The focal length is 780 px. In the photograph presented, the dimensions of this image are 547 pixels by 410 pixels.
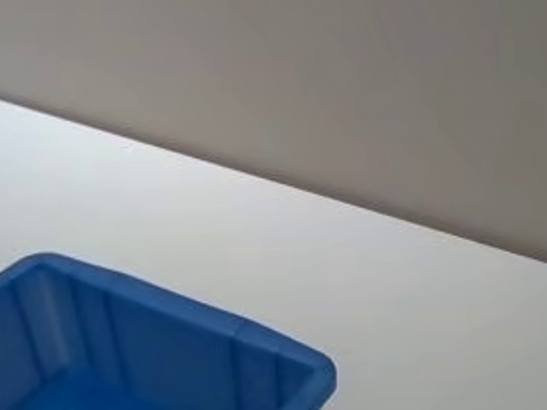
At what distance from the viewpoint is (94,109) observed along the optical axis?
68.2 centimetres

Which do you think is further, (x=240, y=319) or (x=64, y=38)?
(x=64, y=38)

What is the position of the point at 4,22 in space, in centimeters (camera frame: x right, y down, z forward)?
(-22.4, -15.1, 69.8)

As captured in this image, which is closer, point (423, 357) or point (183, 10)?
point (423, 357)

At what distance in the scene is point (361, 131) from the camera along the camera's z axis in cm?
54.3

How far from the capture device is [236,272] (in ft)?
1.657

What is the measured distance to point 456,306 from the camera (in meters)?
0.461

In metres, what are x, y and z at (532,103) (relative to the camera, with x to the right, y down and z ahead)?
(0.155, -0.060, 0.462)

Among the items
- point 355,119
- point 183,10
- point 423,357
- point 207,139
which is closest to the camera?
point 423,357

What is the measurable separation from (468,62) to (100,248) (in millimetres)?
269

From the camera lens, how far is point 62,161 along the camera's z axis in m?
0.635

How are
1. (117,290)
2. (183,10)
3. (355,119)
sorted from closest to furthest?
1. (117,290)
2. (355,119)
3. (183,10)

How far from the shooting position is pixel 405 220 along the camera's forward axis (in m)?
0.543

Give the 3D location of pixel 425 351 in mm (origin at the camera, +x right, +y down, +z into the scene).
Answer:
(86, 83, 429)

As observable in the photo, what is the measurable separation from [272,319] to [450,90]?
182 millimetres

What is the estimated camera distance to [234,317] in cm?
35.1

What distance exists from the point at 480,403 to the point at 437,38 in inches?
8.80

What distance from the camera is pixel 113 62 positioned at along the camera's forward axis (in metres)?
0.648

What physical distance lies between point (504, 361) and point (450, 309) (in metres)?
0.052

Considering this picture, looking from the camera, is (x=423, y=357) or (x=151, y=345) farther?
(x=423, y=357)

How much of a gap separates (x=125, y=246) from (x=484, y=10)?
0.275 meters

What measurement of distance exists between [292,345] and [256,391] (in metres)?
0.033

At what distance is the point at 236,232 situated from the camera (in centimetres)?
54.2
